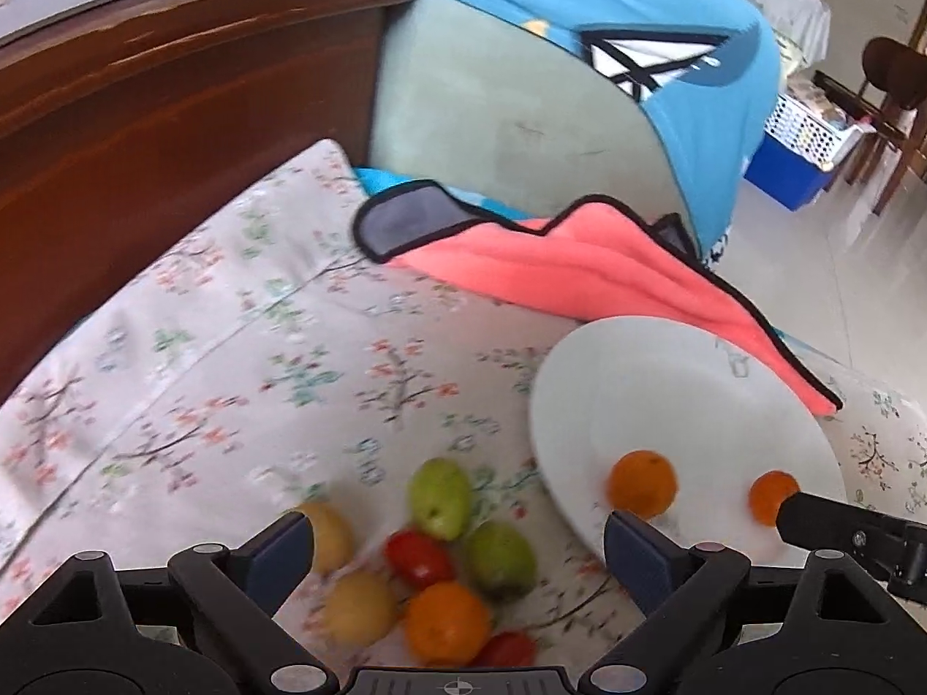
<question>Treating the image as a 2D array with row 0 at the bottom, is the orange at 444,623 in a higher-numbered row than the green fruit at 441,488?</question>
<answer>No.</answer>
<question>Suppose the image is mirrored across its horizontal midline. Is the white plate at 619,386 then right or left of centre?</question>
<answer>Right.</answer>
